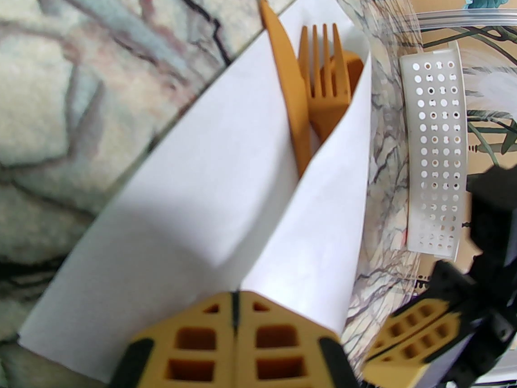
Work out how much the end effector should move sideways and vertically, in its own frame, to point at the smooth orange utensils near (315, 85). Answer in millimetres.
right by 42 mm, then up by 52 mm

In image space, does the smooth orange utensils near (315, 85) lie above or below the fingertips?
above

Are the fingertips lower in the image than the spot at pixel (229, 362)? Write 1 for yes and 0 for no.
0

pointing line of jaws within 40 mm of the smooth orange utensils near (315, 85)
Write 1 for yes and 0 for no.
0

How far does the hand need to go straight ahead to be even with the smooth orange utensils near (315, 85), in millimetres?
60 mm

